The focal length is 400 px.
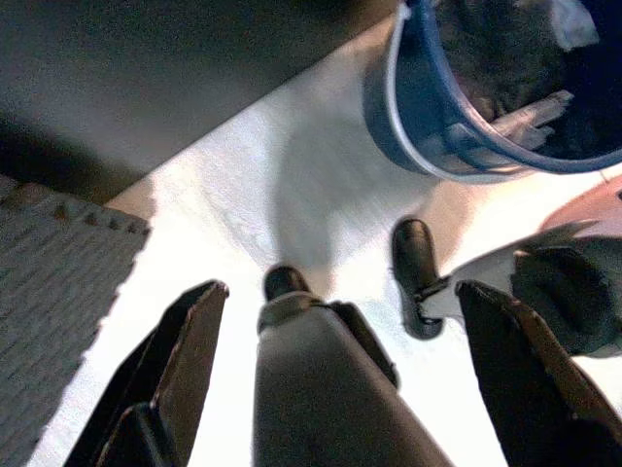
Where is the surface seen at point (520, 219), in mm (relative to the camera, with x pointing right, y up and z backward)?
(345, 21, -664)

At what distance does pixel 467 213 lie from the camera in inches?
25.58

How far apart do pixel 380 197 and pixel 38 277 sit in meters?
0.456

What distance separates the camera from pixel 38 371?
1.470 ft

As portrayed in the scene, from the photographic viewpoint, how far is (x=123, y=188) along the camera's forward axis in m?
0.547

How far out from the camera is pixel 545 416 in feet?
0.239

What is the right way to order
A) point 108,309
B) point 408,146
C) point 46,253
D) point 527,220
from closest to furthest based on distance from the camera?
point 46,253
point 408,146
point 108,309
point 527,220

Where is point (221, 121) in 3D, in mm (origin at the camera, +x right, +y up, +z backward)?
(-134, 157, -561)

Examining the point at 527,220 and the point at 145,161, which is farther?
the point at 527,220

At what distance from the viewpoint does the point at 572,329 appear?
273 mm

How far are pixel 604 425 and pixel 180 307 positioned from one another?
3.30 inches

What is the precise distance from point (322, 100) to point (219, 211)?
0.231m

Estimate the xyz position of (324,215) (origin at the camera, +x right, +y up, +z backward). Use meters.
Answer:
(0.013, 0.025, -0.611)

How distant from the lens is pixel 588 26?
1.519 feet

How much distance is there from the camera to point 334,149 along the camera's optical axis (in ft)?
2.010

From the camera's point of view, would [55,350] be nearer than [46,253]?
No

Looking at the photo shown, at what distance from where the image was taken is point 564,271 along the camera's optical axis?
27.5 centimetres

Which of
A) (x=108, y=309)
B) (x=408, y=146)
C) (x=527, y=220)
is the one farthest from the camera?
(x=527, y=220)

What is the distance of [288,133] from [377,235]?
0.210 meters

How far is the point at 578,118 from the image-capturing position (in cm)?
48.0

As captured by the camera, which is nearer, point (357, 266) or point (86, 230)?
point (86, 230)

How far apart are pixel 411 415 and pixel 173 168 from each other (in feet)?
1.686

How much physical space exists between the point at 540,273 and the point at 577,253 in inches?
1.47
